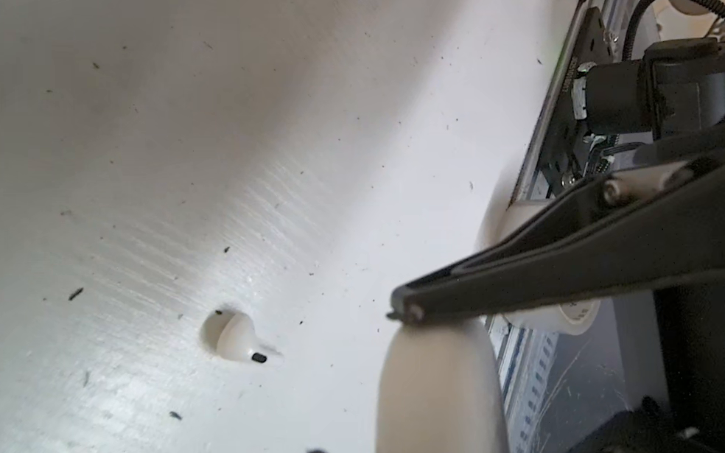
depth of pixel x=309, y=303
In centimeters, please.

24.0

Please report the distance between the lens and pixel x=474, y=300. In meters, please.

0.091

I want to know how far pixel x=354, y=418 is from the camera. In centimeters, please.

26.3

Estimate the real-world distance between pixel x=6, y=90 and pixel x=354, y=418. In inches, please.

7.4

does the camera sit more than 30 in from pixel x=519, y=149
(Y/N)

N.

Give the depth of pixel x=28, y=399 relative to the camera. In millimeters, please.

173

